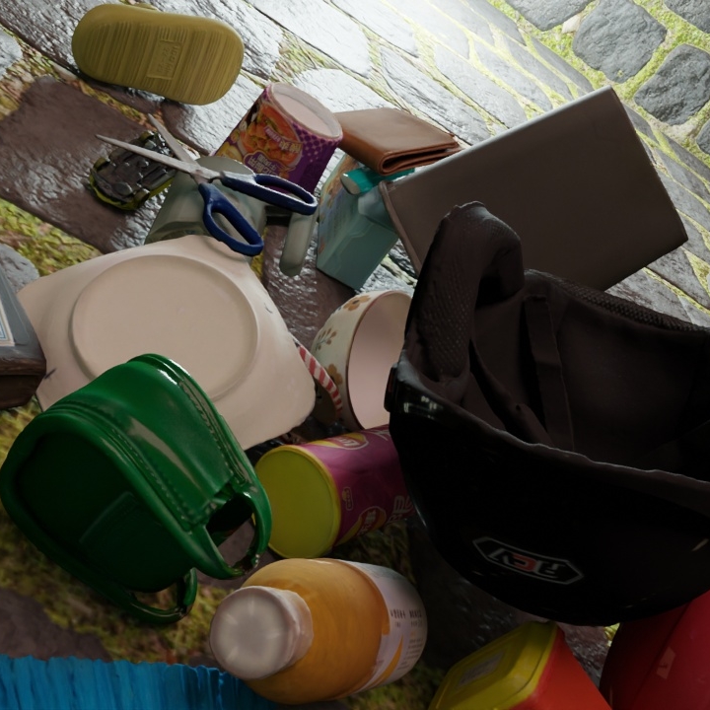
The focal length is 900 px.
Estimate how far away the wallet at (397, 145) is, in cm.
90.0
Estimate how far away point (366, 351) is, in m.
0.669
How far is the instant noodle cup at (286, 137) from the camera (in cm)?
86.7
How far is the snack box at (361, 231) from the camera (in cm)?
90.4
